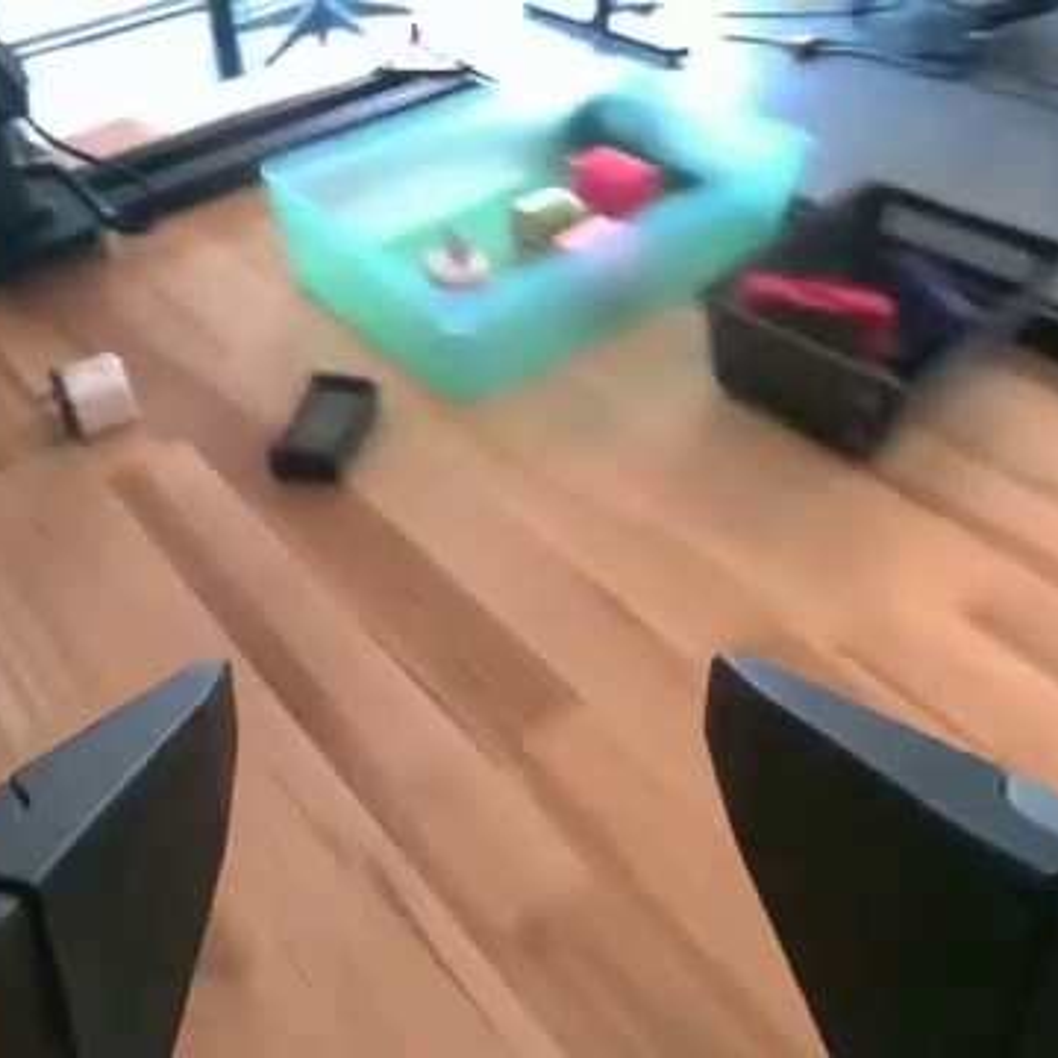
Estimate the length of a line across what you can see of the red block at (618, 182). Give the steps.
True size ≈ 5.1 cm
Edges: (574, 182), (659, 182)
Apparent size = 659 - 574 = 85 px
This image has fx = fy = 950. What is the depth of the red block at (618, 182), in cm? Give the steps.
Depth = focal length * true size / apparent size = 950 * 5.1 / 85 = 57.0 cm
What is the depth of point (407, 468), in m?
0.445
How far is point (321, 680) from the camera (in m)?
0.363
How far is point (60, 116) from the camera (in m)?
0.728
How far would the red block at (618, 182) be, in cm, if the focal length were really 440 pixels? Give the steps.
Depth = focal length * true size / apparent size = 440 * 5.1 / 85 = 26.4 cm
